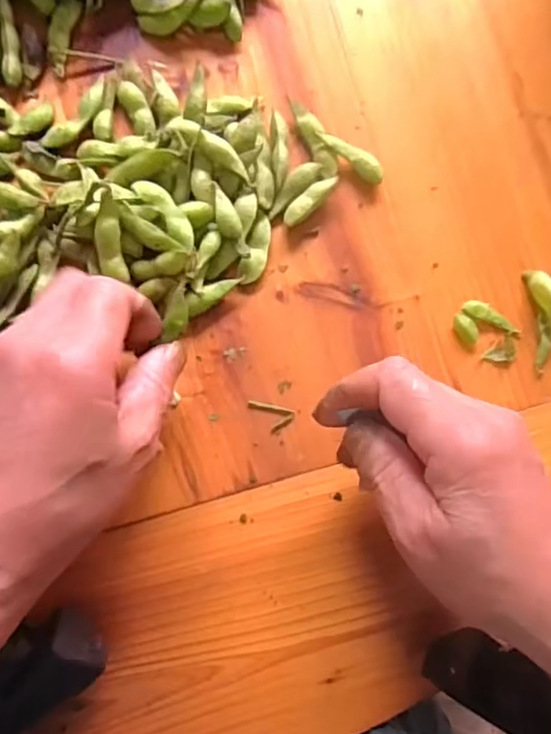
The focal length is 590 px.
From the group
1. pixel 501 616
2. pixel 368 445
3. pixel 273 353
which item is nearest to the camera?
pixel 501 616

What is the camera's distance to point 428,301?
0.322 m

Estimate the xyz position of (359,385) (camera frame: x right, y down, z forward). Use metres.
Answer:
(0.035, 0.009, 0.241)

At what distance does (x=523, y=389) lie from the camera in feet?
1.026

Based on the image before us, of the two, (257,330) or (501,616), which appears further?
(257,330)

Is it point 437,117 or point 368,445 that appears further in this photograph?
point 437,117

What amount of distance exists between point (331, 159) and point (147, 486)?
0.643 feet

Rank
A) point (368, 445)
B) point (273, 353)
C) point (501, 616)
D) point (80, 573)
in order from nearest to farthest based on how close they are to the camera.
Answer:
1. point (501, 616)
2. point (368, 445)
3. point (80, 573)
4. point (273, 353)

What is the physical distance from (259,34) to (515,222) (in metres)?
0.172

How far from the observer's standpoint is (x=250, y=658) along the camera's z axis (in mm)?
283

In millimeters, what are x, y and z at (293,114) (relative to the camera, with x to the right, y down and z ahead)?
(11, -129, 336)

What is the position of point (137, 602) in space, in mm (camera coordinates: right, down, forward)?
(-68, 118, 283)

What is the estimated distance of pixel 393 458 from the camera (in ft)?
0.772

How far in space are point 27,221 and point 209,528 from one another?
175 millimetres

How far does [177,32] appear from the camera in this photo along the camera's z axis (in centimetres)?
35.1

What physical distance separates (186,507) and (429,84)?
0.872 feet

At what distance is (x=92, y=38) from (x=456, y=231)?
22.0 centimetres

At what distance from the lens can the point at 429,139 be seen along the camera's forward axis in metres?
0.341

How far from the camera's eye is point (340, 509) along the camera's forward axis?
0.297 metres

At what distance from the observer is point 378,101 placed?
1.134 feet

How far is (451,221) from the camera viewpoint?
332 mm

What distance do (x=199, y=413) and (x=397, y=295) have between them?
4.82 inches

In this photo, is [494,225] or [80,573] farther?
[494,225]
